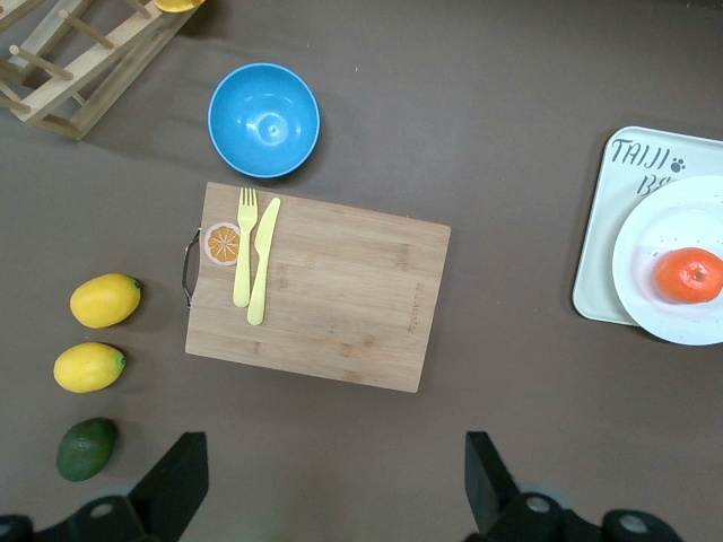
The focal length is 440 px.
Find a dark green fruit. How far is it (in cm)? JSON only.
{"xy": [86, 446], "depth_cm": 58.1}
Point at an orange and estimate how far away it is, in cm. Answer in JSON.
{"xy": [689, 273], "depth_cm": 55.2}
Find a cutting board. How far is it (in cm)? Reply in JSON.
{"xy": [355, 273], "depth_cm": 59.3}
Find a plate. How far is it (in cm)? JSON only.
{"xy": [681, 215], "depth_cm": 60.1}
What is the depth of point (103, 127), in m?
0.578
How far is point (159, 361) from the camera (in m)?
0.620
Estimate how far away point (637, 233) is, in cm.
60.3
